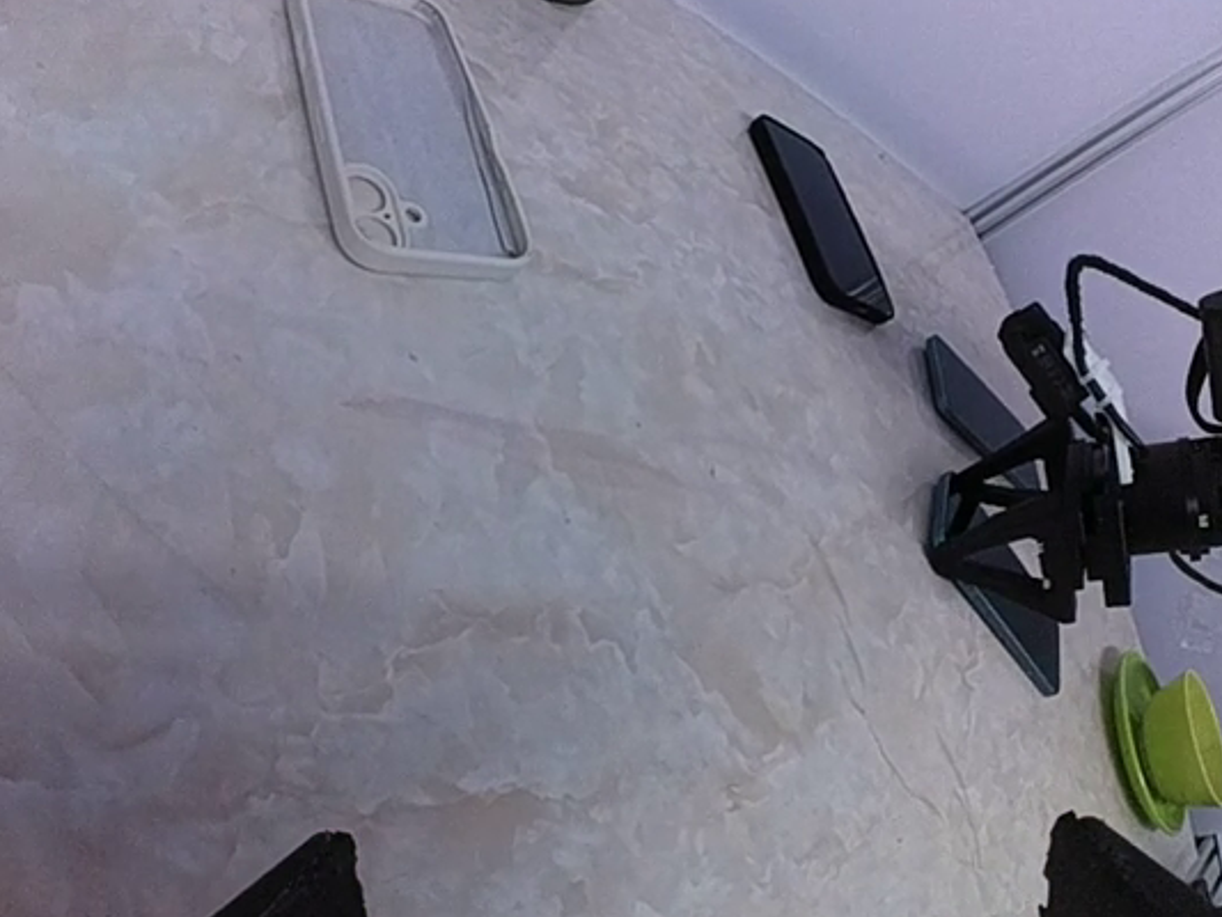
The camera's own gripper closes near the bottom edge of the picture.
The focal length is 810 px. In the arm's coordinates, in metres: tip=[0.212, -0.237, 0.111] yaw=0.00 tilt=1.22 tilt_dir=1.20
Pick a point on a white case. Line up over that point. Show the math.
White case: pixel (420, 193)
Where the gripper would land: (379, 904)
Gap right in the picture ≈ -0.034 m (as if seen from straight overhead; perspective puts the point's pixel right of the landing spot)
Gap up in the picture ≈ 0.219 m
Picture right, in the arm's axes = (cos(yaw), sin(yaw)) = (cos(0.00), sin(0.00)) = (1.000, 0.000)
Picture up, in the arm's axes = (-sin(yaw), cos(yaw)) = (0.000, 1.000)
Move = gap right × picture right + gap up × picture up = -0.034 × (1.000, 0.000) + 0.219 × (0.000, 1.000) = (-0.034, 0.219) m
Goal = tip + move = (0.212, -0.237) + (-0.034, 0.219) = (0.178, -0.018) m
Length of the move = √((-0.034)² + 0.219²) = 0.222 m
Lined up already (within 0.02 m)? 0.222 ≥ 0.02, so no
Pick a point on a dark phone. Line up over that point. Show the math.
Dark phone: pixel (826, 232)
Where the gripper would land: (379, 904)
Gap right in the picture ≈ 0.195 m
Gap up in the picture ≈ 0.379 m
Picture right, in the arm's axes = (cos(yaw), sin(yaw)) = (cos(0.00), sin(0.00)) = (1.000, 0.000)
Picture up, in the arm's axes = (-sin(yaw), cos(yaw)) = (0.000, 1.000)
Move = gap right × picture right + gap up × picture up = 0.195 × (1.000, 0.000) + 0.379 × (0.000, 1.000) = (0.195, 0.379) m
Goal = tip + move = (0.212, -0.237) + (0.195, 0.379) = (0.407, 0.142) m
Length of the move = √(0.195² + 0.379²) = 0.426 m
Lined up already (within 0.02 m)? 0.426 ≥ 0.02, so no
